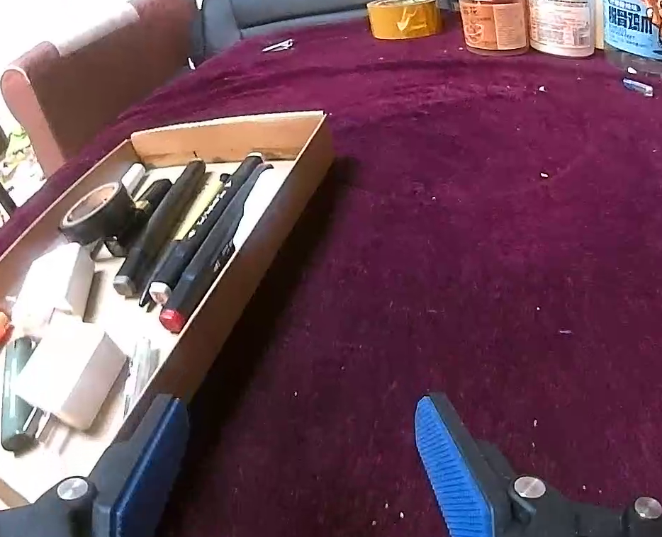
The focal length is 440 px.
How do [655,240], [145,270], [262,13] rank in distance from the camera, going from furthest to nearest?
[262,13], [145,270], [655,240]

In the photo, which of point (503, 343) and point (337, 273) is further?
point (337, 273)

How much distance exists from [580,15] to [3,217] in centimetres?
207.5

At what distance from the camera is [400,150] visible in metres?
0.306

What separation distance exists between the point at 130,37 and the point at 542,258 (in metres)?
1.650

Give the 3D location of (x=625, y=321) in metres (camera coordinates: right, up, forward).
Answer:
(0.134, -0.022, 0.164)

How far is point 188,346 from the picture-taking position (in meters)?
0.167

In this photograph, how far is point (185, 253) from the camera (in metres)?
0.236

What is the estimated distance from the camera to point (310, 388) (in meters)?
0.176

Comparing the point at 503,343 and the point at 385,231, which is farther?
the point at 385,231

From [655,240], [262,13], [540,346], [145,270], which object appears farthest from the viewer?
[262,13]

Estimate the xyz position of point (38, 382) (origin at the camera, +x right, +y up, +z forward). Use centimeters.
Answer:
(-14.1, -5.5, 17.1)

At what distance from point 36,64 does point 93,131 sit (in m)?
0.331

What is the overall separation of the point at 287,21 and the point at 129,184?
136.7 cm

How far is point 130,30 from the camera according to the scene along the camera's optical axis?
4.348 feet

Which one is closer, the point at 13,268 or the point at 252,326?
the point at 252,326

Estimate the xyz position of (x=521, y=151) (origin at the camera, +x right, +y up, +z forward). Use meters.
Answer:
(0.134, 0.083, 0.278)

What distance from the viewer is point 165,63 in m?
1.518

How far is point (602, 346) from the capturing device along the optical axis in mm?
159

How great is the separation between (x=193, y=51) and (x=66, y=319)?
172.6 centimetres

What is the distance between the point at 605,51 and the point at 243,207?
0.447m

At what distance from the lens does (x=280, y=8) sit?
1402 millimetres

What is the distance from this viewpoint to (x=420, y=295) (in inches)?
7.96
